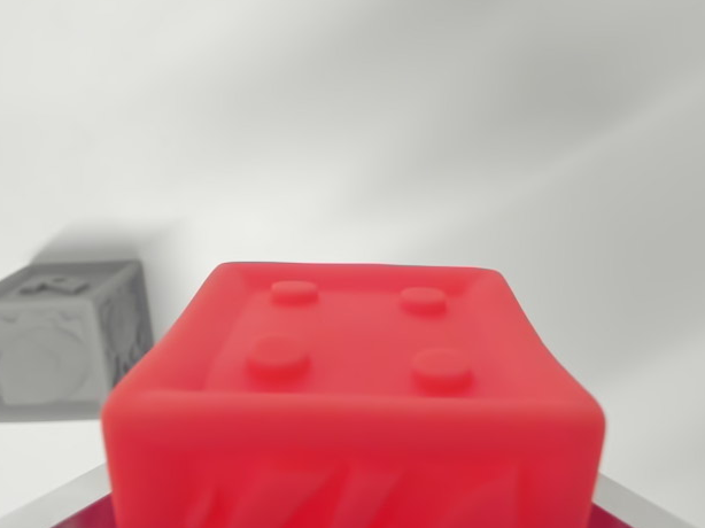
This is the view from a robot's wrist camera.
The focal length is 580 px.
**Question:** For this image, is the camera closer to the point at (225, 504) or not, when compared with the point at (575, 320)? True or false?
**Answer:** true

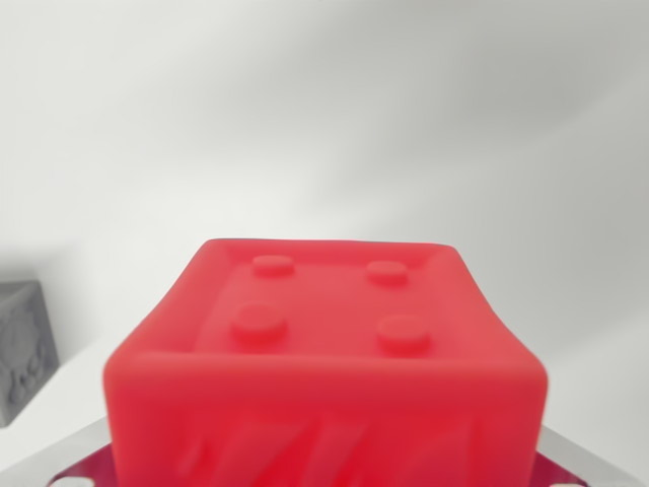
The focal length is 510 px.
**Question:** For this image, is the camera closer to the point at (104, 49) or not, when compared with the point at (585, 393)? True or false?
**Answer:** true

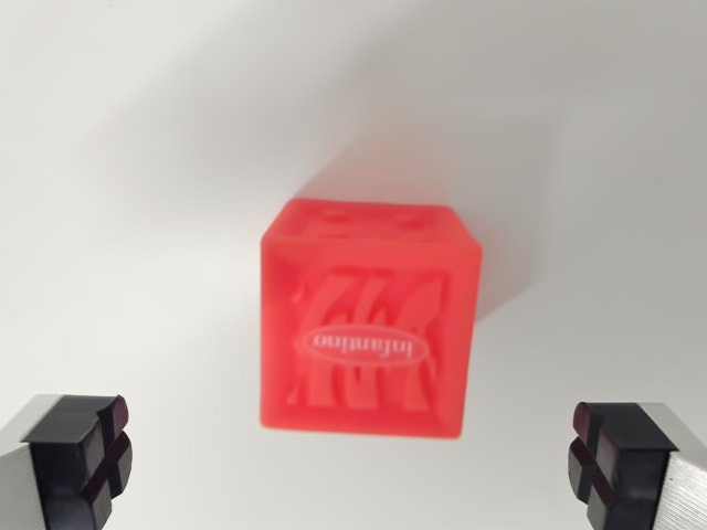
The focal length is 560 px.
**Question:** For this image, is the camera closer to the point at (457, 130) or not, when compared with the point at (245, 443)? True or false?
**Answer:** true

